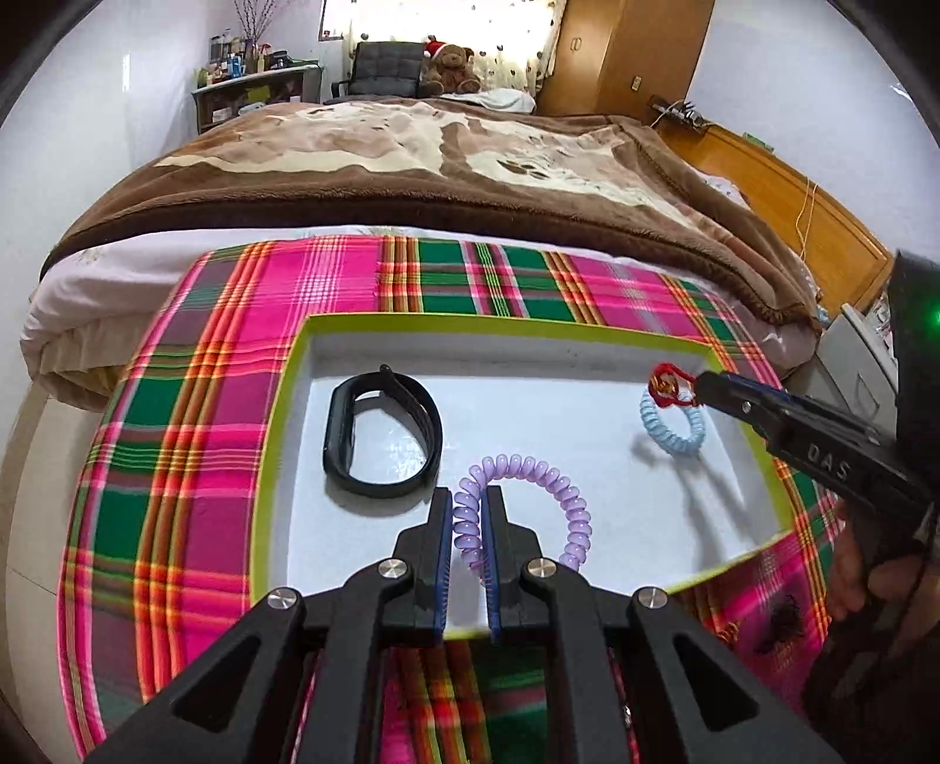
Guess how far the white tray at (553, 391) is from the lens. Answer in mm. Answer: Somewhere near 212 mm.
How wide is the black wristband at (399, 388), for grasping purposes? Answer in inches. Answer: 2.1 in
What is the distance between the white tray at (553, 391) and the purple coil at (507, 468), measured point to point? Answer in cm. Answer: That's roughly 9.2 cm.
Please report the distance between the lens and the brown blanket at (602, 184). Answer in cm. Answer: That's 79.1 cm.
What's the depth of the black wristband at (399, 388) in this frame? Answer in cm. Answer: 17.6 cm, roughly.
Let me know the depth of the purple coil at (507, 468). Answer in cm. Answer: Looks like 13.5 cm.
